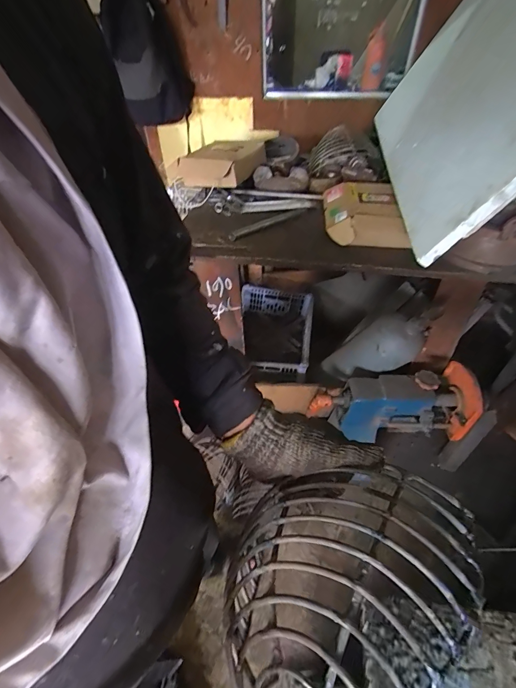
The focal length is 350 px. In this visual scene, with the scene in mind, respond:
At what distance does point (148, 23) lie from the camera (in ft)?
4.45

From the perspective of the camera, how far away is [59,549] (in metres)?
0.17

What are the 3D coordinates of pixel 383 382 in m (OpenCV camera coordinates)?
(0.368, 0.116, 1.020)

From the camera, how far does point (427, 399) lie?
0.99 metres

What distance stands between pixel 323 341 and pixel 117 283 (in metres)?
1.74

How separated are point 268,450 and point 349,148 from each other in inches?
46.84

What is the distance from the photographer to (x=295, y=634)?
234mm

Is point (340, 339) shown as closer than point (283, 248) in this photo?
No

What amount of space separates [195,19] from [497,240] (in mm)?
1400

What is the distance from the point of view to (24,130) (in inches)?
5.05

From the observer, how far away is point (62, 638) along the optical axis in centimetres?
16.7

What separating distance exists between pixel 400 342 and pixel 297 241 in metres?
0.39

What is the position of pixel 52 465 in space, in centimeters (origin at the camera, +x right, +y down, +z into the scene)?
(-9.1, 5.4, 15.3)

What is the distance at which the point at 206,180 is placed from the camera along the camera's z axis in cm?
117.0

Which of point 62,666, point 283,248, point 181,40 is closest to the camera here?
point 62,666

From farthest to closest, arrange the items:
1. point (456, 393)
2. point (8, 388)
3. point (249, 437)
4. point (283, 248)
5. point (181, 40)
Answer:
point (181, 40), point (456, 393), point (283, 248), point (249, 437), point (8, 388)

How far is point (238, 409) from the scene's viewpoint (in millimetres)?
349

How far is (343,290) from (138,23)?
1.33m

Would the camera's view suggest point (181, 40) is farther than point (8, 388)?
Yes

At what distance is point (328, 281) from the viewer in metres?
1.64

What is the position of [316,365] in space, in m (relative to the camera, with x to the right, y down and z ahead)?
(0.289, 0.109, 1.727)

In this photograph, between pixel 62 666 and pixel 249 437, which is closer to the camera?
pixel 62 666

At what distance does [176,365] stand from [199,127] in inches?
69.05
